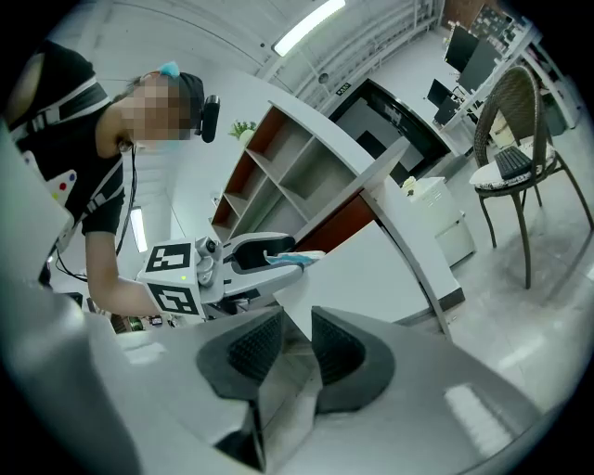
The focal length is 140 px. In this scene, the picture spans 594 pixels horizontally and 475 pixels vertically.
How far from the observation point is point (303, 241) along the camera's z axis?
0.784 ft

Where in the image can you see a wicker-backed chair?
[510,121]

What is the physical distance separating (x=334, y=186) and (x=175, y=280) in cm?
63.1

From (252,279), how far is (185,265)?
8.3cm

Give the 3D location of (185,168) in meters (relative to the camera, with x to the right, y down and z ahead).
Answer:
(-1.238, -0.741, 1.222)

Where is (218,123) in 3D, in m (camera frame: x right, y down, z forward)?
(-0.607, -0.865, 0.832)

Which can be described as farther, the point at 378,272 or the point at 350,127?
the point at 350,127

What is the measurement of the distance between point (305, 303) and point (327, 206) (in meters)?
0.147

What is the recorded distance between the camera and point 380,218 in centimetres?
19.4

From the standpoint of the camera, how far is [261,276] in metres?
0.162

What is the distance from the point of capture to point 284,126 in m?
0.628

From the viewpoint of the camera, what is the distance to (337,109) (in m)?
2.598

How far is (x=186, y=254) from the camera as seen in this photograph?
15.1 cm

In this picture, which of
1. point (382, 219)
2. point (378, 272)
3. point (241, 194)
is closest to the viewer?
point (378, 272)

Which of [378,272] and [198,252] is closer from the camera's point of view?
[378,272]

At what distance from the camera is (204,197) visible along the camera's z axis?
112.0 centimetres

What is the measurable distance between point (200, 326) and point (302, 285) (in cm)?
14.9

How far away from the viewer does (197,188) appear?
116.0 cm
